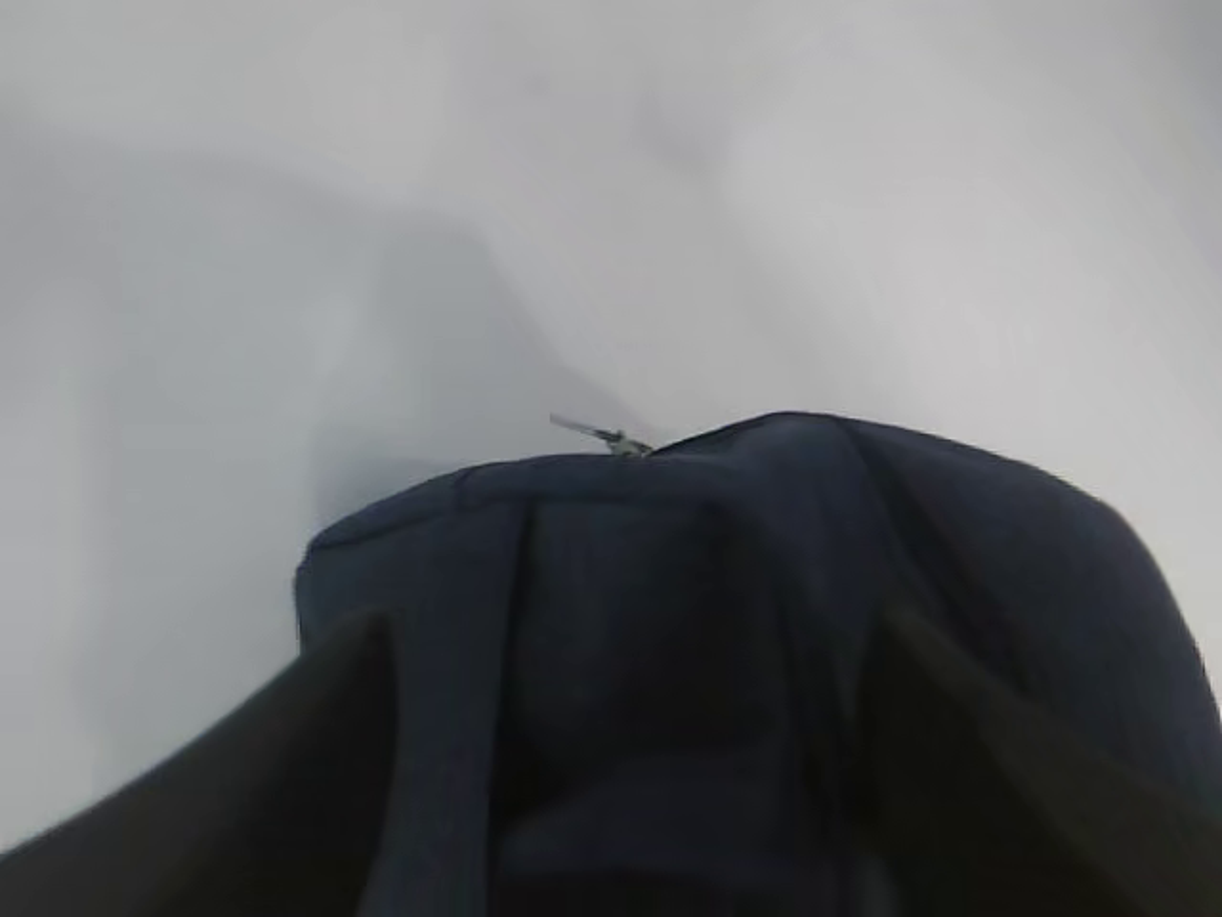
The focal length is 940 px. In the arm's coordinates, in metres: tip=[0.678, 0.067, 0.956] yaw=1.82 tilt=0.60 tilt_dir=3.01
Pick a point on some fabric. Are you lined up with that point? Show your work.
Fabric: at (905, 673)
Going straight down, the gripper lands at: (472, 629)
Offset right in the image ~ 0.024 m
Offset up in the image ~ 0.002 m
Image right, in the arm's axes = (cos(yaw), sin(yaw)) = (cos(1.82), sin(1.82)) = (-0.247, 0.969)
Image up, in the arm's axes = (-sin(yaw), cos(yaw)) = (-0.969, -0.247)
Move = offset right * image right + offset up * image up = 0.024 * (-0.247, 0.969) + 0.002 * (-0.969, -0.247) = (-0.008, 0.023) m
New position = tip + move = (0.678, 0.067) + (-0.008, 0.023) = (0.670, 0.090) m
Distance to move = sqrt((-0.008)**2 + 0.023**2) = 0.024 m
Lined up (within 0.02 m)? 0.024 >= 0.02, so no
